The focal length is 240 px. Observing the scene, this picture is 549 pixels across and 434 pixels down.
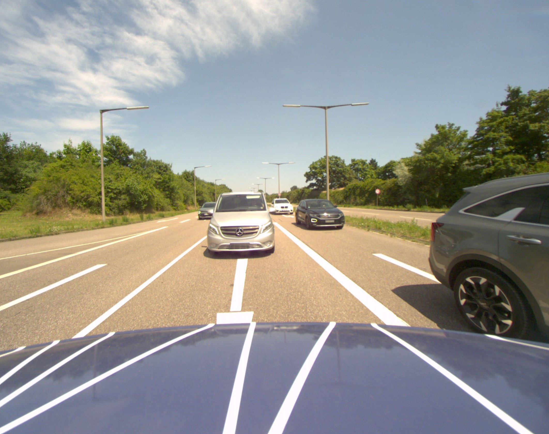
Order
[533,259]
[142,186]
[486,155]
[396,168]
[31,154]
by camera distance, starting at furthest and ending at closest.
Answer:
[31,154] → [396,168] → [142,186] → [486,155] → [533,259]

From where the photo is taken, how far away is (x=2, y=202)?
3063 centimetres

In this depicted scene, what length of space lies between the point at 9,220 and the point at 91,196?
7210 millimetres

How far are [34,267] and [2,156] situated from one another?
48.1 meters

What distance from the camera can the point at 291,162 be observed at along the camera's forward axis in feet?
156

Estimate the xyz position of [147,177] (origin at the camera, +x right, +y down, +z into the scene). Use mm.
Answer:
(-17389, -5296, 30233)

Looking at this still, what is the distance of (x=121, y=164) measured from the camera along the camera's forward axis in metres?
29.1

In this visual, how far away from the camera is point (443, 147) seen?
24046mm

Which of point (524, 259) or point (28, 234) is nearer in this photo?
point (524, 259)

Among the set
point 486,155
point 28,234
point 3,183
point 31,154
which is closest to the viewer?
point 28,234

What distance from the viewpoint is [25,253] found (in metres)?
7.97

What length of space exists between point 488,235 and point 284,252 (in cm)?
531

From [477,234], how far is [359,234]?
8.26 metres

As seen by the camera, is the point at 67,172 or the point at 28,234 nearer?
the point at 28,234

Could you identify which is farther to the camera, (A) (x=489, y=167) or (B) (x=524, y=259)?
(A) (x=489, y=167)

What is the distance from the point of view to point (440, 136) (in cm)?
2488

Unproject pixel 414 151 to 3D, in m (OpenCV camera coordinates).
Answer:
(16.80, -8.00, 29.86)

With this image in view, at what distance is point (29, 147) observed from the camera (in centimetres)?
4022

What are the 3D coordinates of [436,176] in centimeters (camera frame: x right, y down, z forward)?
(1650, -421, 2571)

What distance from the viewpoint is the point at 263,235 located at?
6.26m

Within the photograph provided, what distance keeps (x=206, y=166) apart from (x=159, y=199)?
1517 centimetres

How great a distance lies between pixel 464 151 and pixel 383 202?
35.4 ft

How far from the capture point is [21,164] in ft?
129
